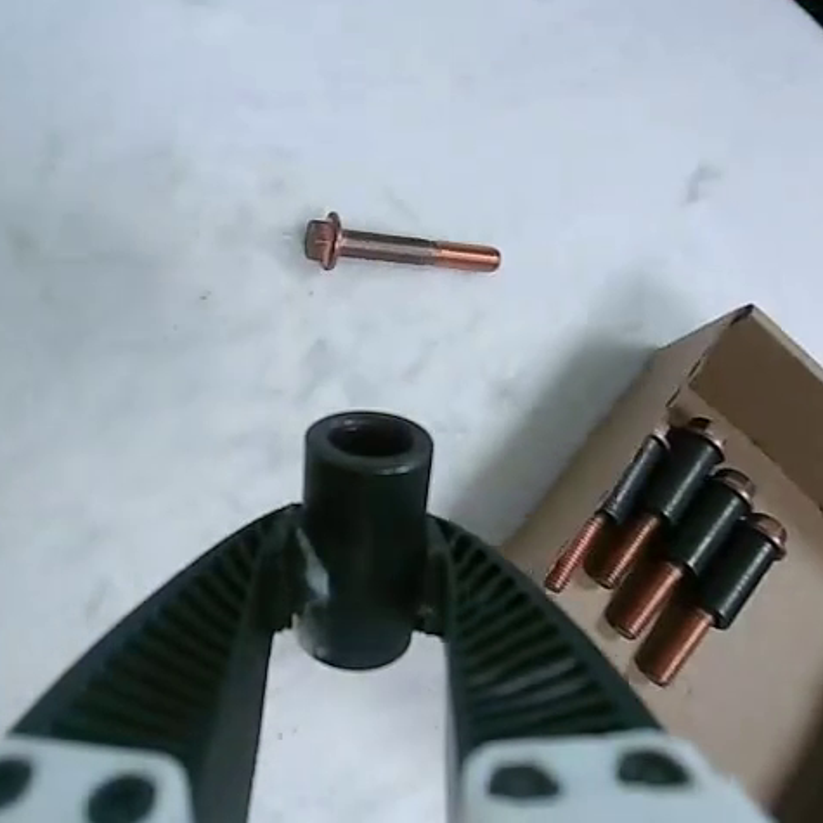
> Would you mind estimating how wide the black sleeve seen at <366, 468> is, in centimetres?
About 1.9 cm.
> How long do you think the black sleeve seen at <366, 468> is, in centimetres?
About 4.2 cm.
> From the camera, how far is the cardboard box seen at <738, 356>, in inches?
About 10.9 in.
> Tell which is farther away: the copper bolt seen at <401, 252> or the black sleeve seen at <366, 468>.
The copper bolt.
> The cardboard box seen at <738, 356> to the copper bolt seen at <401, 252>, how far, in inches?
About 4.9 in.
